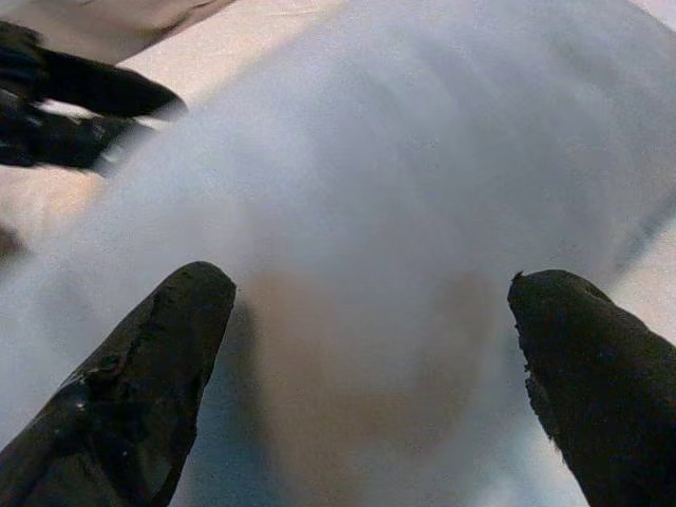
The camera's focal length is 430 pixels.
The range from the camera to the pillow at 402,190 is 13.3 cm.
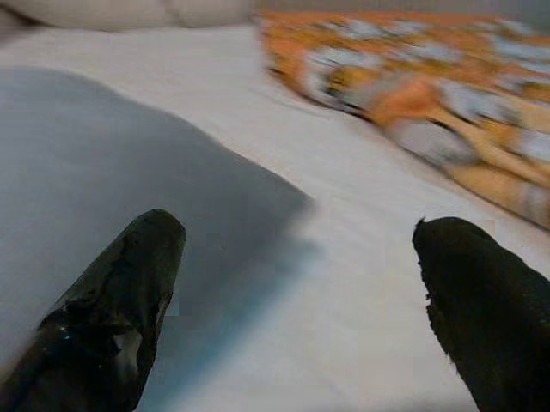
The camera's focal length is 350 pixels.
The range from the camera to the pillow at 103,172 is 23.3 cm.
